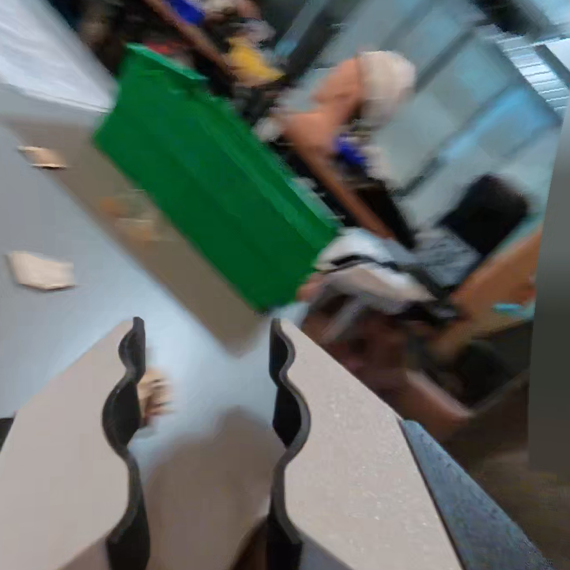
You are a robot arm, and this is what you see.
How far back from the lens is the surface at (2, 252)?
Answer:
About 27.3 cm.
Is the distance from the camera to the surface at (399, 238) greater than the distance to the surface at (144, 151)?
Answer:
Yes.
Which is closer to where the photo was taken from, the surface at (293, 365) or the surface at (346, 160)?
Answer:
The surface at (293, 365).
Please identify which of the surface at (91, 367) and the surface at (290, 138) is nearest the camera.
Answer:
The surface at (91, 367).
